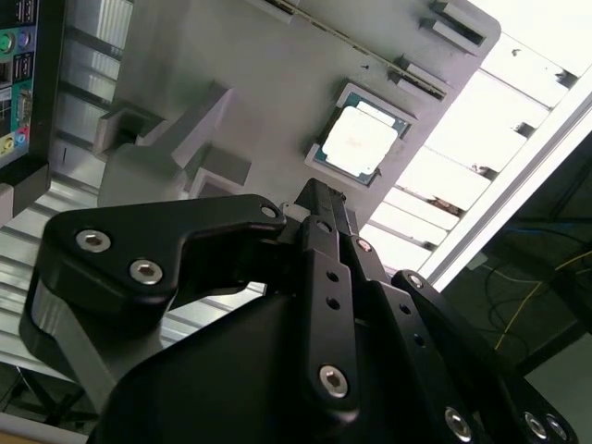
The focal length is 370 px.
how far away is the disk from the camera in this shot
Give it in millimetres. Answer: no disk in this image
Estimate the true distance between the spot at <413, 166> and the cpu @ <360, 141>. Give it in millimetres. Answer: 59
